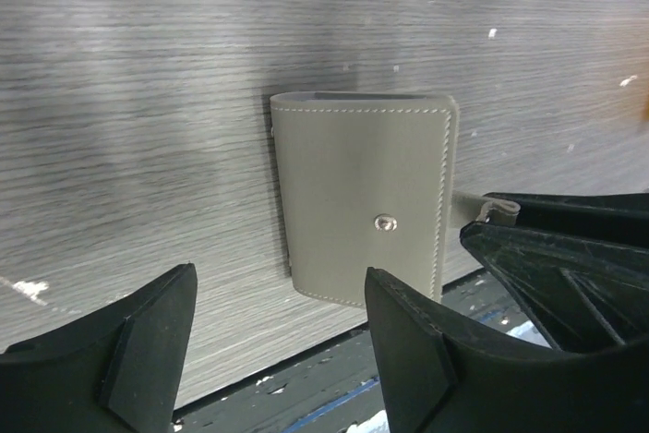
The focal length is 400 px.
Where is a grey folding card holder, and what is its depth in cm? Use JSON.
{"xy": [363, 143], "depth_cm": 15.9}
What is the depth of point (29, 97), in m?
0.13
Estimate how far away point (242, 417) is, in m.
0.25
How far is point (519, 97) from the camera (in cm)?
28.2
